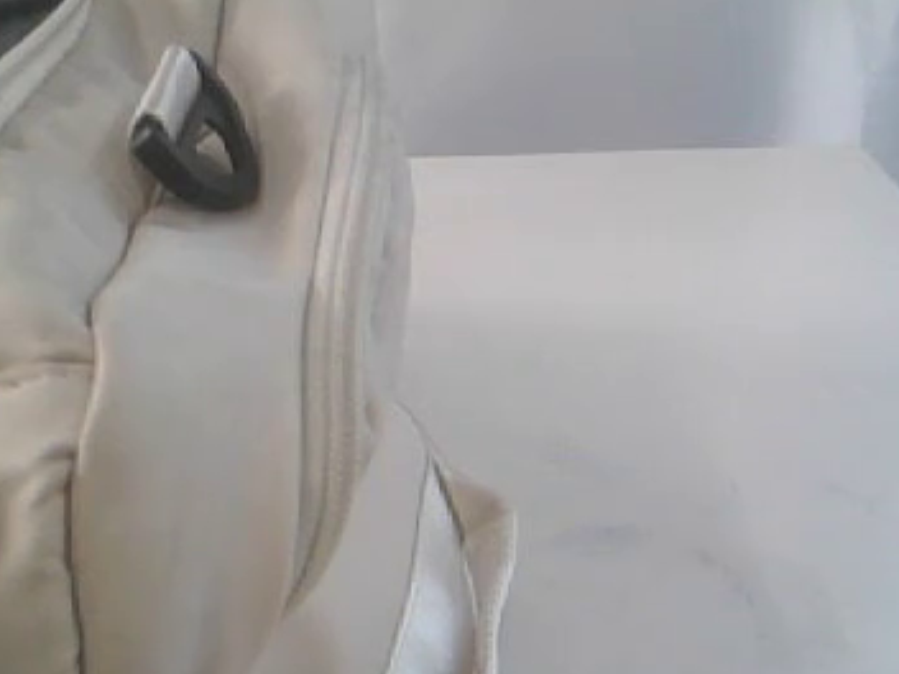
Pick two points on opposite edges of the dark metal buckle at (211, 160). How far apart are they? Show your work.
Actual span ≈ 3.1 cm
Endpoints: (149, 84), (247, 204)
Span in the image = √((247 - 149)² + (204 - 84)²) = 155 px
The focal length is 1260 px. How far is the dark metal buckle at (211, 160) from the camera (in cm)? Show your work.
Depth = focal length · actual span / span in the image = 1260 · 3.1 / 155 = 25.2 cm
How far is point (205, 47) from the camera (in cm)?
31.0
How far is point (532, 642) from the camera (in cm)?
38.7
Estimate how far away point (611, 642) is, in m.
0.39
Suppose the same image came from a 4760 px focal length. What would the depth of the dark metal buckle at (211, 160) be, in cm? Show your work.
Depth = focal length · actual span / span in the image = 4760 · 3.1 / 155 = 95.2 cm
